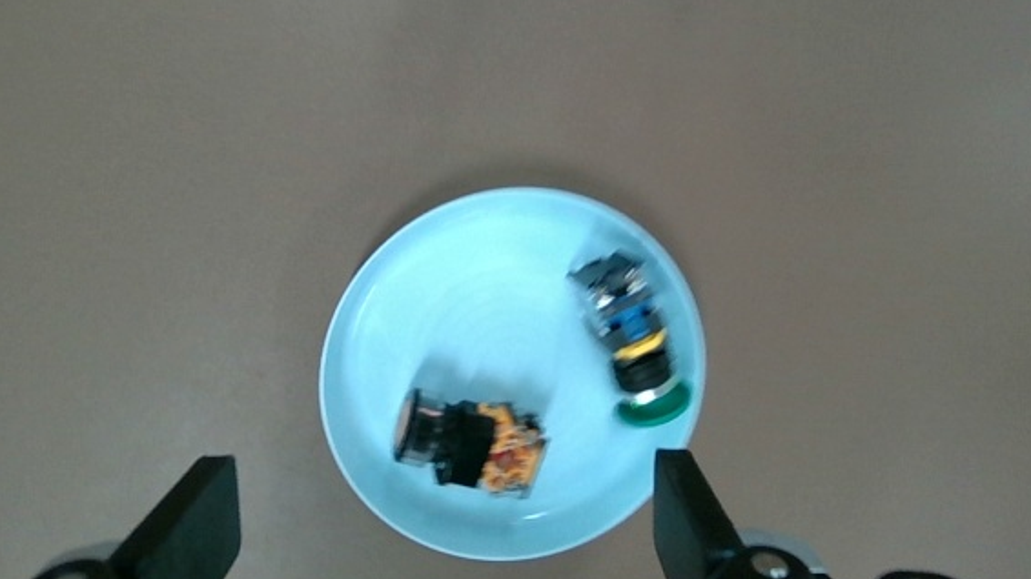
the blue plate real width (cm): 18.2
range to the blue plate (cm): 34.5
